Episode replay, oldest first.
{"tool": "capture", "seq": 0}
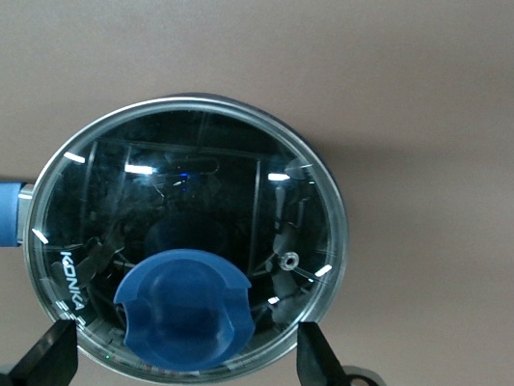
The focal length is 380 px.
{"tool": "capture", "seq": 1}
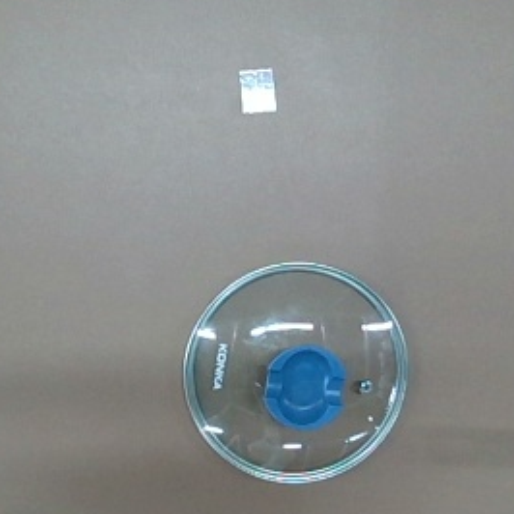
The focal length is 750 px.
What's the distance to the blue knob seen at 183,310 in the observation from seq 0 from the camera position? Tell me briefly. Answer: Somewhere near 163 millimeters.
